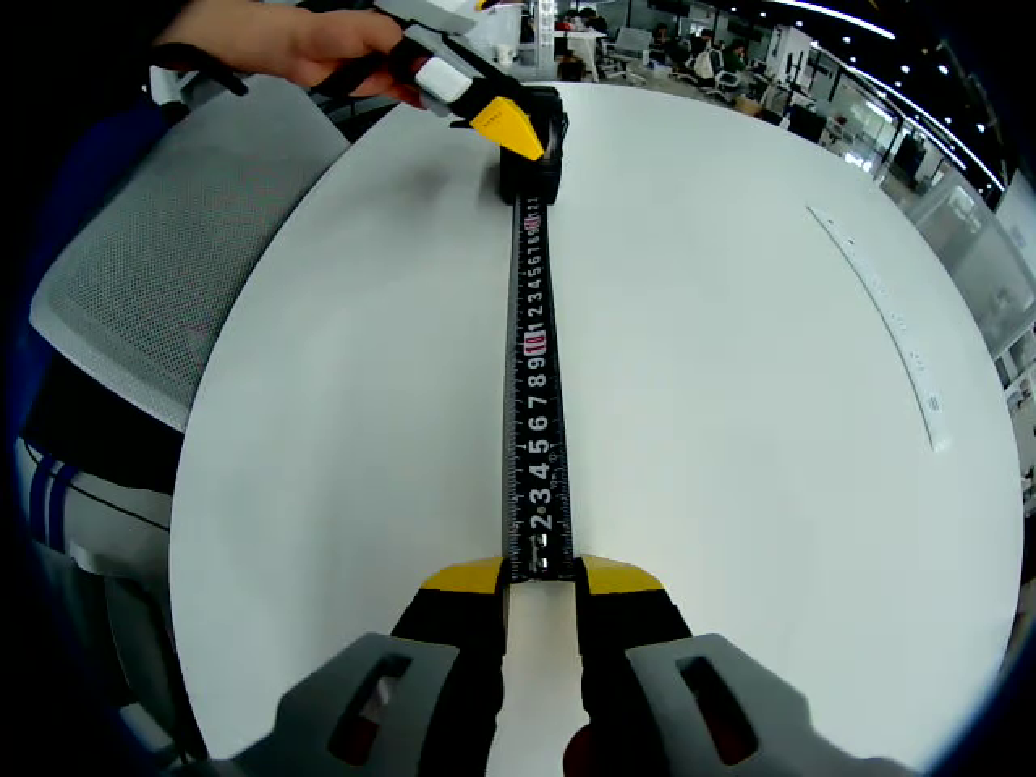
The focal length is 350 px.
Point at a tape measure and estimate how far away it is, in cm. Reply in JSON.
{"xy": [538, 509], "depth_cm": 11.9}
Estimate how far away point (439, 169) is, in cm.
26.6
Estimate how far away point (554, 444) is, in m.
0.129
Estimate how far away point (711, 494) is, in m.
0.136
